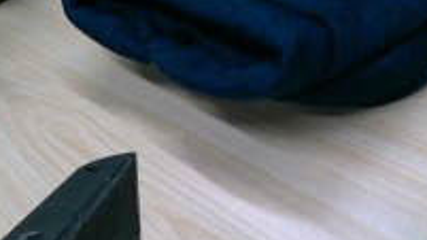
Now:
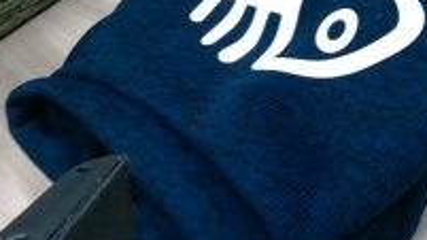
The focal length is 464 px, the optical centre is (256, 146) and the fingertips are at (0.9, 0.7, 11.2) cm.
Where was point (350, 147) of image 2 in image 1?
out of view
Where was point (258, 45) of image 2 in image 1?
out of view
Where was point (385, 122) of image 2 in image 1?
out of view
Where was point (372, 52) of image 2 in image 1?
out of view
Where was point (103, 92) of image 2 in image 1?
out of view
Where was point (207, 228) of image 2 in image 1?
[277, 22]
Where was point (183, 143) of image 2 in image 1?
out of view
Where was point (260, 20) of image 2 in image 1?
out of view
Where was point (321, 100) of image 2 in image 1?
out of view
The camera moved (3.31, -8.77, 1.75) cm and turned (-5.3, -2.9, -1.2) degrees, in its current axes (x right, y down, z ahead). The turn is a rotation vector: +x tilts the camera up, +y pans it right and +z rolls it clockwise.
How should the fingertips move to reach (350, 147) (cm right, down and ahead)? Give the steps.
Match in image 1: out of view, so can't triangulate
Depth by eye ≈ 16.7 cm
Right of the camera = (x − centre x) × depth / focal length = (350 − 256) × 16.7 / 464 = 3.4 cm
Down from the camera = (y − centre y) × depth / focal length = (147 − 146) × 16.7 / 464 = 0.0 cm
Offset = (right, down, depth) − fingertips = (3.4, 0.0, 16.7) − (0.9, 0.7, 11.2) = (2.5, -0.7, 5.5) cm
If I closed now, would that point be between the fingertips? no
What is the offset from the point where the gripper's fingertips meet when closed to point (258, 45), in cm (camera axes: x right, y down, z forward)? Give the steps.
Match in image 1: out of view, so can't triangulate
Depth by eye ≈ 22.5 cm
Right of the camera = (x − centre x) × depth / focal length = (258 − 256) × 22.5 / 464 = 0.1 cm
Down from the camera = (y − centre y) × depth / focal length = (45 − 146) × 22.5 / 464 = -4.9 cm
Offset = (right, down, depth) − fingertips = (0.1, -4.9, 22.5) − (0.9, 0.7, 11.2) = (-0.8, -5.6, 11.3) cm
If I closed now, would that point be between the fingertips? no
